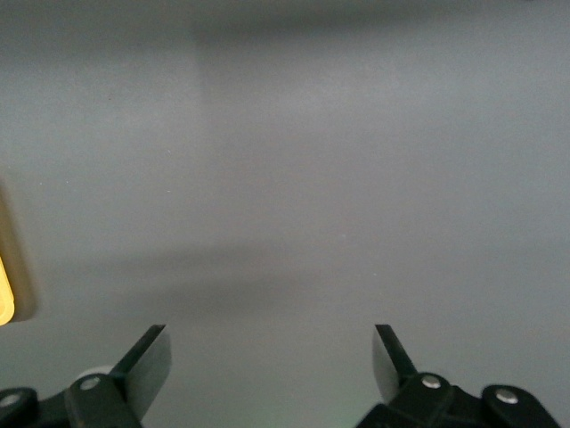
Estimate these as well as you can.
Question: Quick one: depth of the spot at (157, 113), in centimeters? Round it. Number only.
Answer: 53

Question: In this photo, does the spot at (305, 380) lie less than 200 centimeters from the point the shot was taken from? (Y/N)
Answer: Y

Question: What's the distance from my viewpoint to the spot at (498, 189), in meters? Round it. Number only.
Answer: 0.56

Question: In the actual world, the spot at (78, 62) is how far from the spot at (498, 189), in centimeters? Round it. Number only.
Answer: 69

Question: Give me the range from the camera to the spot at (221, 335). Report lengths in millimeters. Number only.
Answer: 611

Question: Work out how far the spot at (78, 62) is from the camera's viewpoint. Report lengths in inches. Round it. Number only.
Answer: 20

